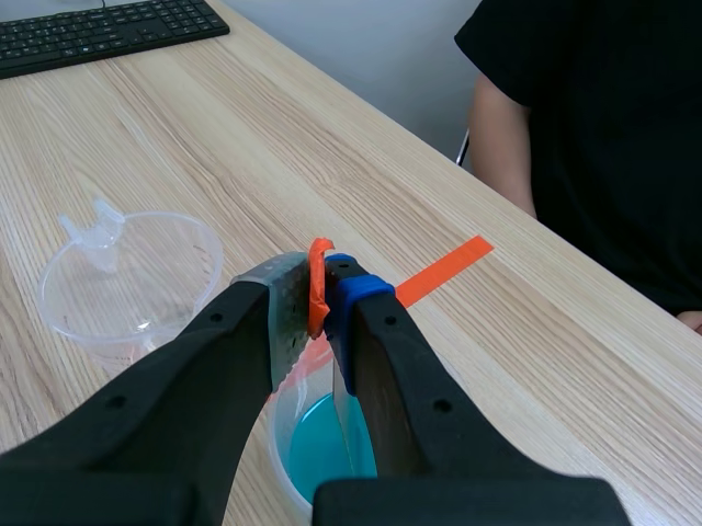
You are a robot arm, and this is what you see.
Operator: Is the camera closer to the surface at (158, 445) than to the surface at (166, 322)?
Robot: yes
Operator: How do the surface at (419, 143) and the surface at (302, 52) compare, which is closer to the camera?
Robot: Closer: the surface at (419, 143)
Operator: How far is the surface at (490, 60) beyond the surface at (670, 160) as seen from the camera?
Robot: About 8.9 centimeters further away.
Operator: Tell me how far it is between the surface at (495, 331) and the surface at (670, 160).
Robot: Somewhere around 33.4 centimeters.
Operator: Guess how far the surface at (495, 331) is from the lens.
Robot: Depth: 33.1 centimeters.
